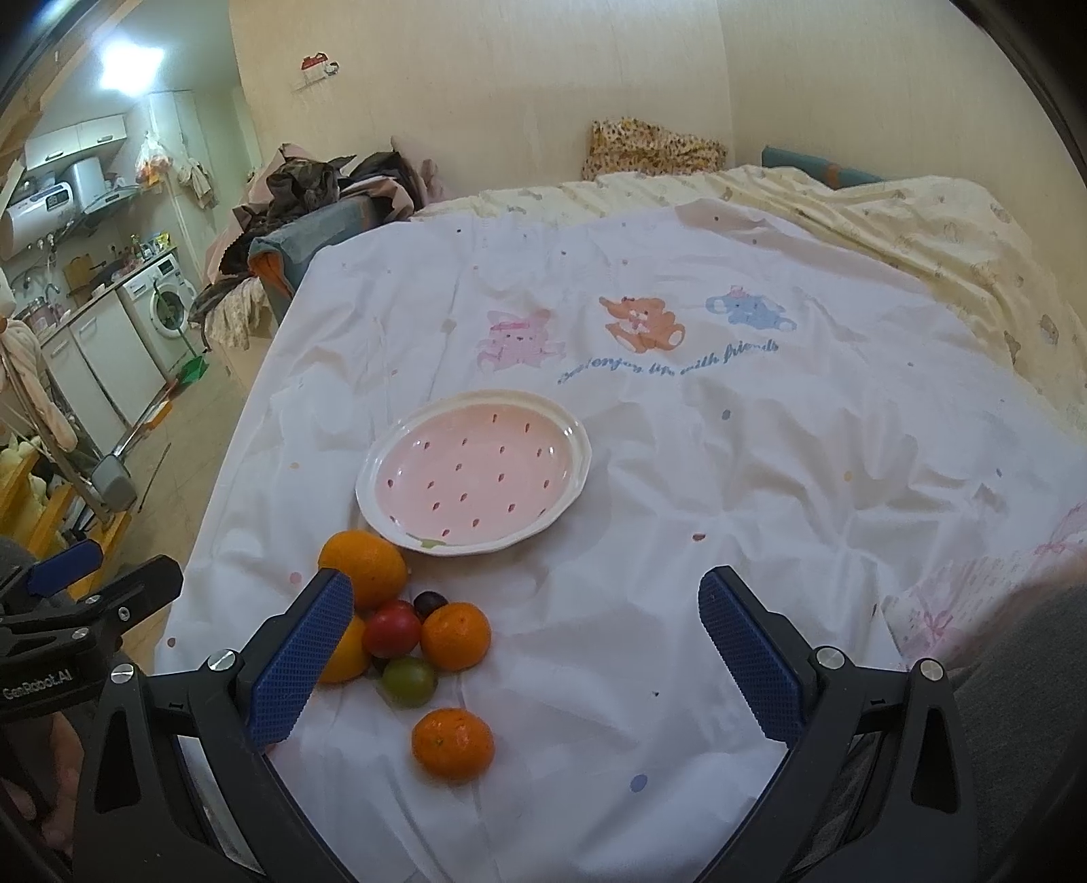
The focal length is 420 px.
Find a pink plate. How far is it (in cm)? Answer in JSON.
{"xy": [408, 448], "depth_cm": 38.9}
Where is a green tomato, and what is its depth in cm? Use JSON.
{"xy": [408, 681], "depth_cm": 21.0}
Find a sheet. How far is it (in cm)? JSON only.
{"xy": [713, 475], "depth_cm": 32.2}
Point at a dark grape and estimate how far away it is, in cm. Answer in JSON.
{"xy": [429, 602], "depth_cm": 26.2}
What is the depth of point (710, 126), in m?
1.293
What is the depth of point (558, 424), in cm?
37.6
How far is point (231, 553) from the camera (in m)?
0.293
